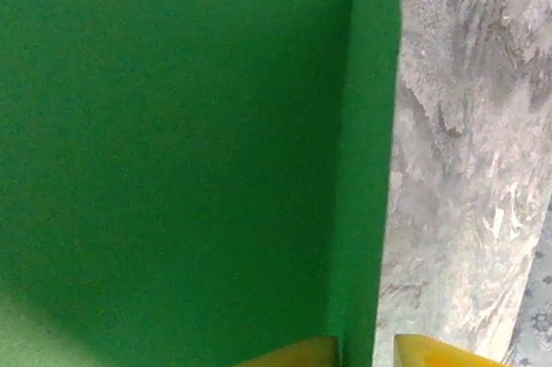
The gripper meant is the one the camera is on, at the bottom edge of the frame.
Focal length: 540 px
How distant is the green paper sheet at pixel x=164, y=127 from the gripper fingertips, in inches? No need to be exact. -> 2
